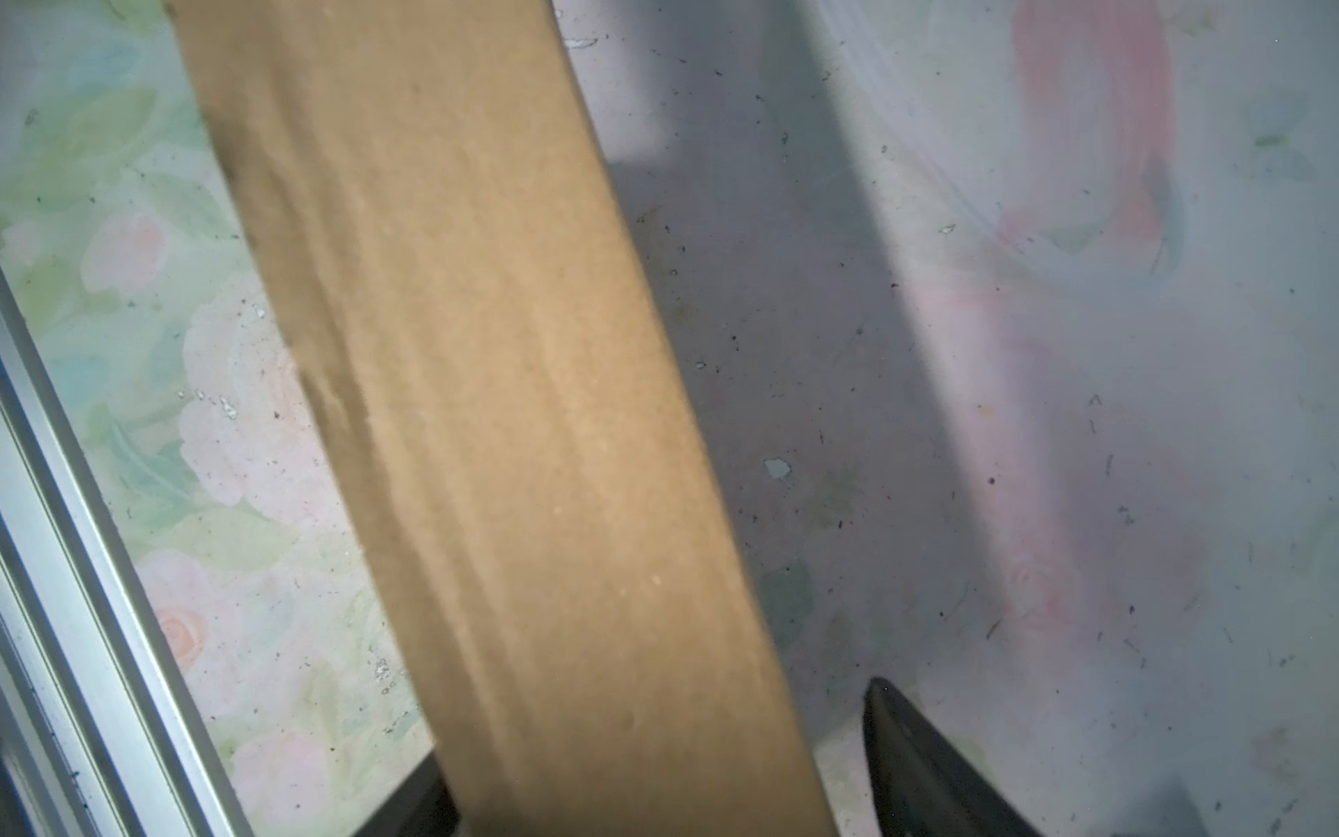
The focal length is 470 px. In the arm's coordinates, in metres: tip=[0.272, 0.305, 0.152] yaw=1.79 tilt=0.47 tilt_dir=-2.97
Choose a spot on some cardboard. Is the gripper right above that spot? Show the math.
Cardboard: at (443, 251)
Where the gripper would land: (676, 708)
Gap right in the picture ≈ -0.033 m
Gap up in the picture ≈ 0.075 m
Picture right, in the arm's axes = (cos(yaw), sin(yaw)) = (cos(1.79), sin(1.79)) = (-0.217, 0.976)
Picture up, in the arm's axes = (-sin(yaw), cos(yaw)) = (-0.976, -0.217)
Move = gap right × picture right + gap up × picture up = -0.033 × (-0.217, 0.976) + 0.075 × (-0.976, -0.217) = (-0.066, -0.048) m
Target = tip + move = (0.272, 0.305) + (-0.066, -0.048) = (0.206, 0.257) m
Length of the move = √((-0.066)² + (-0.048)²) = 0.082 m
Lined up (within 0.02 m)? 0.082 ≥ 0.02, so no
